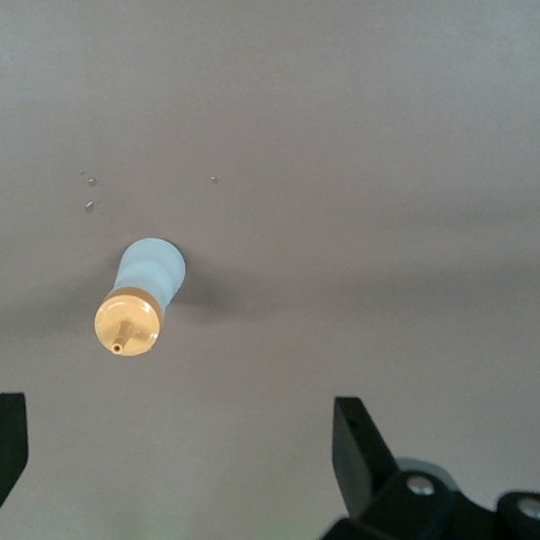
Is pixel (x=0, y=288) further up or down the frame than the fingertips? Up
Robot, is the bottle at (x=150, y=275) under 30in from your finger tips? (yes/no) Yes
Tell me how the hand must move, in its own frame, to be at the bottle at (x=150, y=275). Left 1.9in, down 1.2in and forward 12.7in
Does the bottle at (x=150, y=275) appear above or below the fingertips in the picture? Above
